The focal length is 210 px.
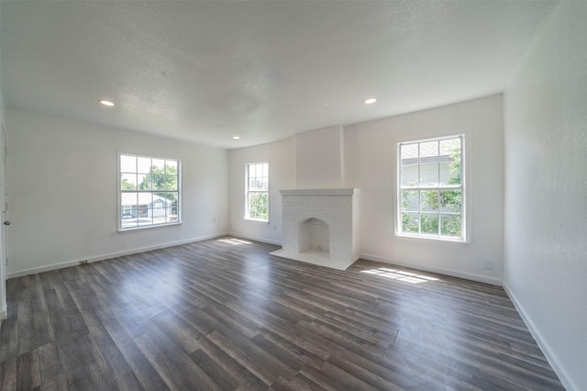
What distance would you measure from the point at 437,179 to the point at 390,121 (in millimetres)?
1248

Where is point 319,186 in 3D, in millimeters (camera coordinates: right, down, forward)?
(547, -182, 4445)

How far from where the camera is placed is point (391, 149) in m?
3.74

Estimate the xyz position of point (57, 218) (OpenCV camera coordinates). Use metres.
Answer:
(-4.06, 0.40, 3.65)

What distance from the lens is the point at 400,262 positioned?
3701 mm

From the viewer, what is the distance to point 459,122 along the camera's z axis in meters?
3.17

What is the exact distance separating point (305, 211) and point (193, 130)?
9.46 ft

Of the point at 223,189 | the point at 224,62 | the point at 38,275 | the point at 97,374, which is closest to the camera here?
the point at 97,374

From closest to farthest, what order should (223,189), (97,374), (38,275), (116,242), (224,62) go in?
1. (97,374)
2. (224,62)
3. (38,275)
4. (116,242)
5. (223,189)

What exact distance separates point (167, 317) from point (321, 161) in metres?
3.50

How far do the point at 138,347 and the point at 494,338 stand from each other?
316 cm

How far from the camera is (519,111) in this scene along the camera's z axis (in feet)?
7.51

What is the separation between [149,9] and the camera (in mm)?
1481

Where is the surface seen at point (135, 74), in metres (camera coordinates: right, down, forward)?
(-1.71, -1.31, 2.30)

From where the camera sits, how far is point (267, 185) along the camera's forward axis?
570 cm

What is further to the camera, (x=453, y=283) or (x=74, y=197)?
(x=74, y=197)

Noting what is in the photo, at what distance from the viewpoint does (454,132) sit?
3.20m

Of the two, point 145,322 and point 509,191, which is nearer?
point 145,322

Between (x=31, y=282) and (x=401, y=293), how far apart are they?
5252 millimetres

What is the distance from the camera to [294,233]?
466 centimetres

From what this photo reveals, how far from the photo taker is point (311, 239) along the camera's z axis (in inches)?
192

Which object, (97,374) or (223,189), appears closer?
(97,374)

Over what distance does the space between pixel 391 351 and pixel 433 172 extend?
111 inches
